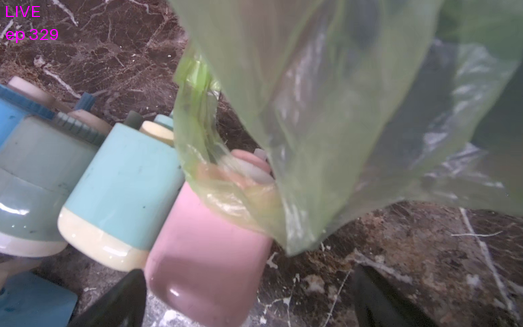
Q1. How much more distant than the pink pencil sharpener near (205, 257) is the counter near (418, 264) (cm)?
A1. 6.9 cm

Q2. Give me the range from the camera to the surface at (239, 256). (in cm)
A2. 10.5 cm

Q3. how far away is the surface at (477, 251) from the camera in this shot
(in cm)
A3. 17.3 cm

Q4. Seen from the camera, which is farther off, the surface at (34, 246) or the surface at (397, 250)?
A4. The surface at (397, 250)

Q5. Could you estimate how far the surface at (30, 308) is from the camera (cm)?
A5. 14.1 cm

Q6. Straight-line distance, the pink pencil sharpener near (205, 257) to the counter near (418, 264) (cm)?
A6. 15.8 cm

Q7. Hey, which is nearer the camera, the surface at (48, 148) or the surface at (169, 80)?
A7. The surface at (48, 148)

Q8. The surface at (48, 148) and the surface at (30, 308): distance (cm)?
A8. 10.1 cm

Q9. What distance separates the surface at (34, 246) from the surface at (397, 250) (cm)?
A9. 23.6 cm

